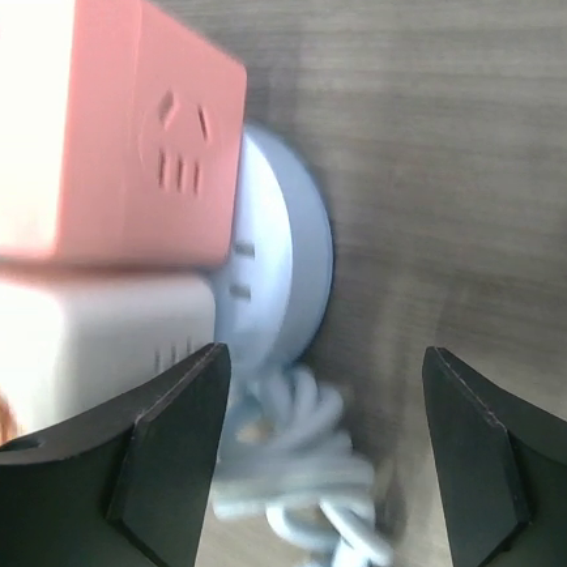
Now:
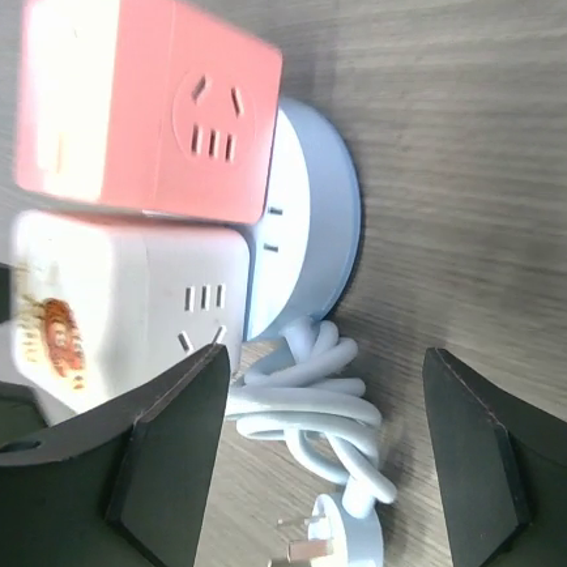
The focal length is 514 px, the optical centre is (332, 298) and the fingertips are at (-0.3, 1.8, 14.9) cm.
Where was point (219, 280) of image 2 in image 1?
[188, 336]
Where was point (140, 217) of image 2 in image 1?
[96, 265]
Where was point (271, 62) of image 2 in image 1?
[236, 78]
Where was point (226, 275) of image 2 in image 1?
[195, 328]
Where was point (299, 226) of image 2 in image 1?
[280, 264]
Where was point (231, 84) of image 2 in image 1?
[198, 102]
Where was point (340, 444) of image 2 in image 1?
[330, 507]
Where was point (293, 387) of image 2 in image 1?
[274, 451]
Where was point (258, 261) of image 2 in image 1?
[223, 314]
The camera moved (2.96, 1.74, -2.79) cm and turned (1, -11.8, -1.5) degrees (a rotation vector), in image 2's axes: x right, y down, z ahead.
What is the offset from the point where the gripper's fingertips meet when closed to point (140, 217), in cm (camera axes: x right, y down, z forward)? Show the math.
Same point in image 1: (96, 265)
Lens distortion: small
Without the rotation = (96, 265) rotated by (-1, 11.8, 1.5) degrees = (216, 272)
Shift in x = 216 - 140 = 76 px
Pixels from centre = 216 - 332 = -116 px
Depth = (focal length · move right - pixels from centre · move ahead) / shift = (514 · 2.96 - (-116) · (-2.79)) / 76 = (1521.44 - 323.64) / 76 = 1197.8 / 76 = 15.8 cm
Right of the camera = (x - centre x) · depth / focal length = (140 - 332) · 15.8 / 514 = -5.9 cm
Down from the camera = (y - centre y) · depth / focal length = (217 - 298) · 15.8 / 514 = -2.5 cm
Offset = (right, down, depth) - fingertips = (-5.9, -2.5, 15.8) - (-0.3, 1.8, 14.9) = (-5.6, -4.3, 0.9) cm
Would closing now pinch that exact spot? no
